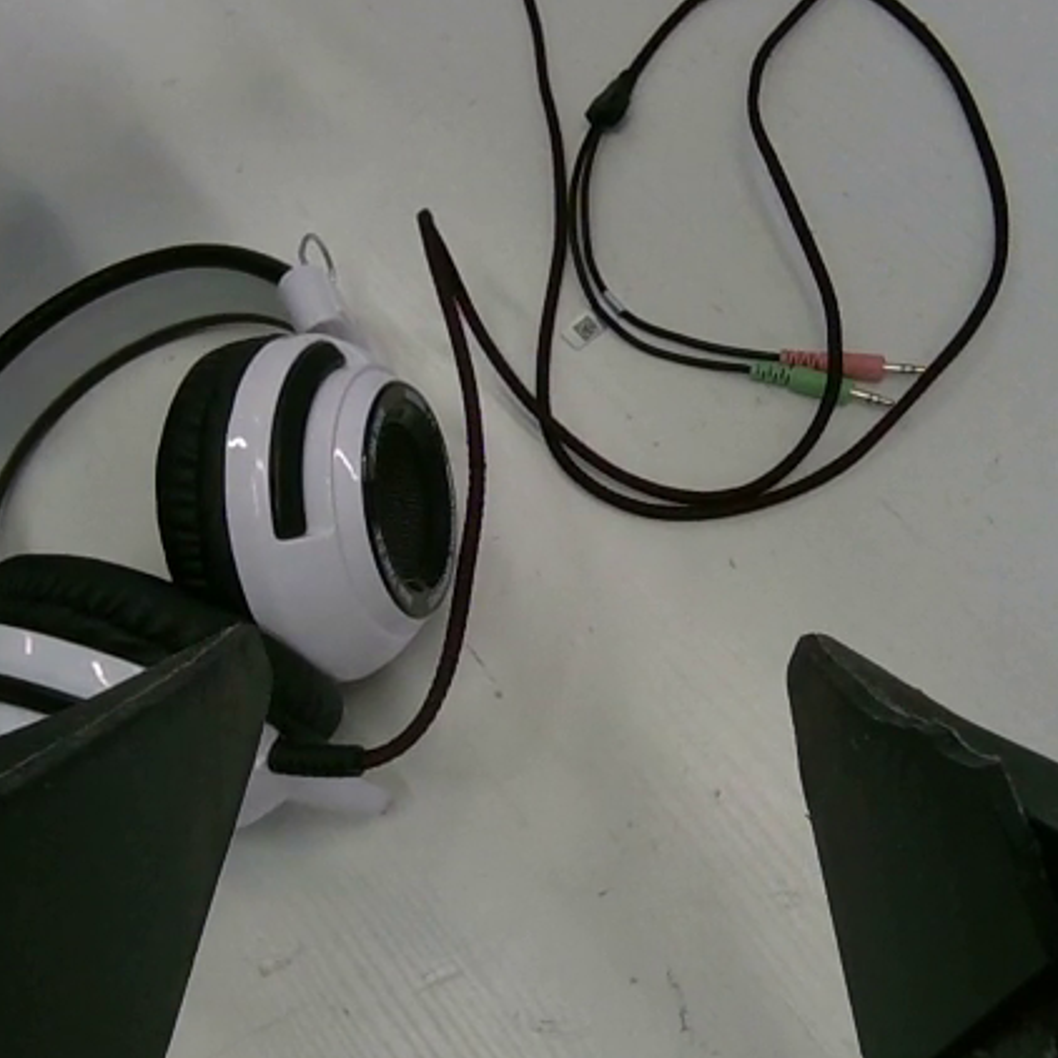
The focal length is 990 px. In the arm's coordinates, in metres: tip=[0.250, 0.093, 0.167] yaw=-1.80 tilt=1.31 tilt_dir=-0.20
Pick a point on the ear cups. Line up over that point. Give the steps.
Ear cups: pixel (304, 510)
Spot straight below the gripper: (597, 817)
Error right in the picture: about -0.065 m
Error up in the picture: about 0.060 m
Picture right, in the arm's axes = (cos(yaw), sin(yaw)) = (cos(-1.80), sin(-1.80)) = (-0.227, -0.974)
Picture up, in the arm's axes = (-sin(yaw), cos(yaw)) = (0.974, -0.227)
Move = error right * picture right + error up * picture up = -0.065 * (-0.227, -0.974) + 0.060 * (0.974, -0.227) = (0.073, 0.050) m
New position = tip + move = (0.250, 0.093) + (0.073, 0.050) = (0.323, 0.143) m
Length of the move = sqrt(0.073^2 + 0.050^2) = 0.088 m
Lined up already (within 0.02 m)? 0.088 >= 0.02, so no
